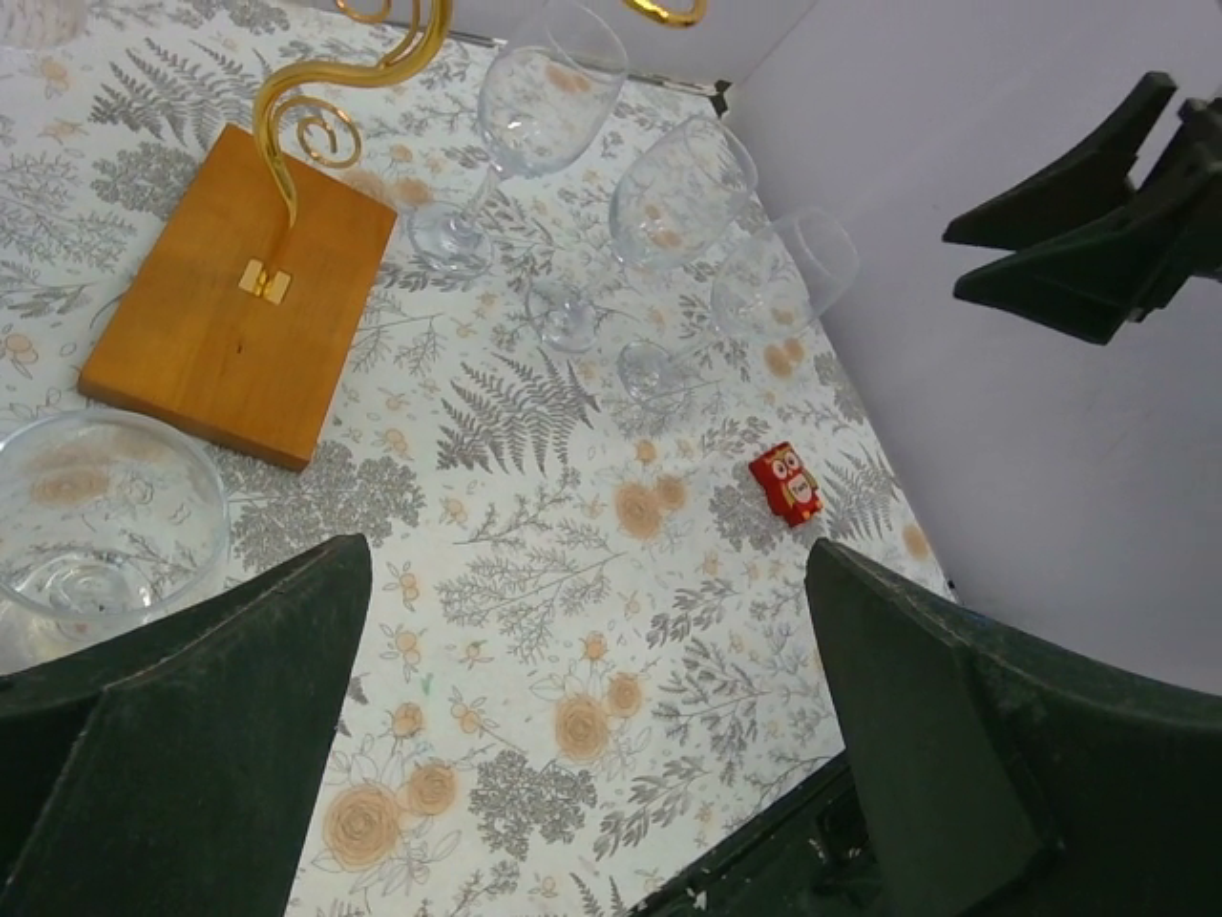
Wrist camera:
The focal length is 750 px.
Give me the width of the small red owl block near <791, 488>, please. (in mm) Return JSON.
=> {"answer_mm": 70}
